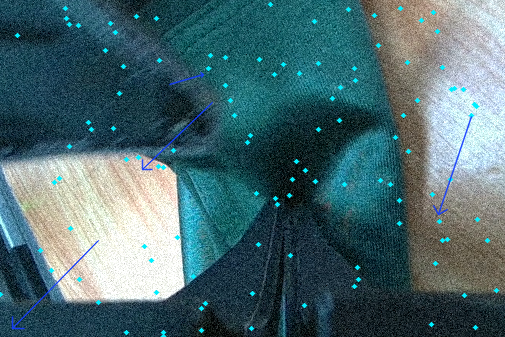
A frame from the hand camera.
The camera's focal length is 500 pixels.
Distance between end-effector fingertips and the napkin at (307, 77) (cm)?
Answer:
4.5cm.
